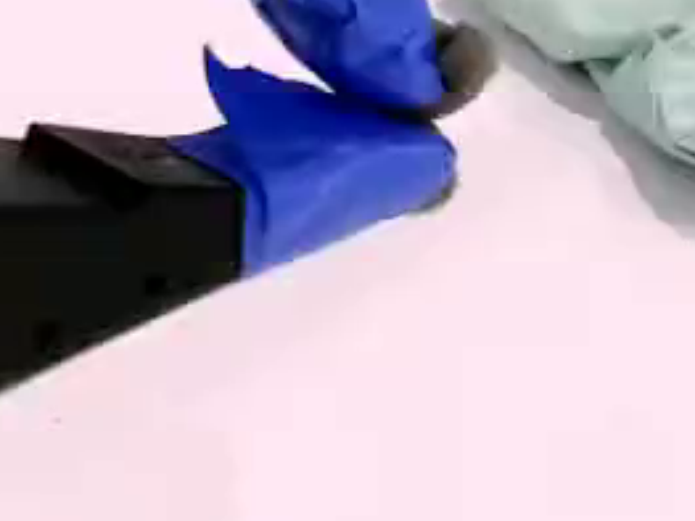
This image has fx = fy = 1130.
[request] Distance of point column 614, row 466 from the lens? No need to be exact.
[reply] 0.17 m
[request] Checking: how far is point column 410, row 271 from my camera right now? No need to be exact.
[reply] 0.23 m
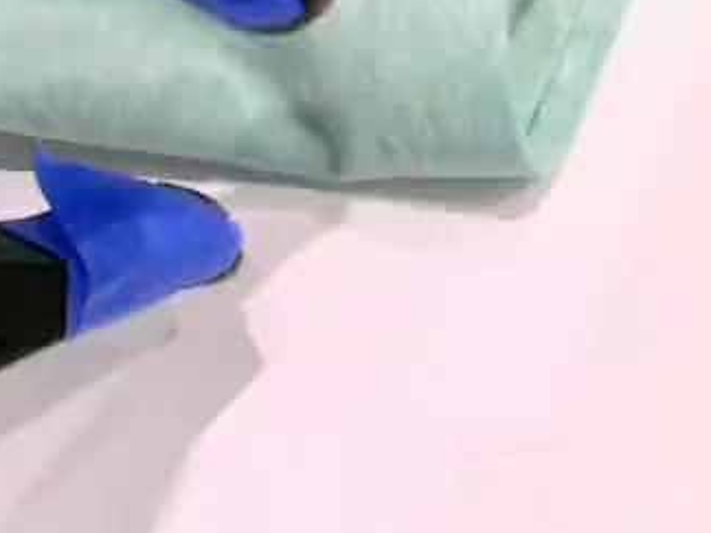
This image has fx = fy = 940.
[request] Distance of point column 657, row 466 from the lens? No need to be exact.
[reply] 0.15 m
[request] Checking: how far is point column 705, row 404 from my camera right now? No need to be exact.
[reply] 0.15 m
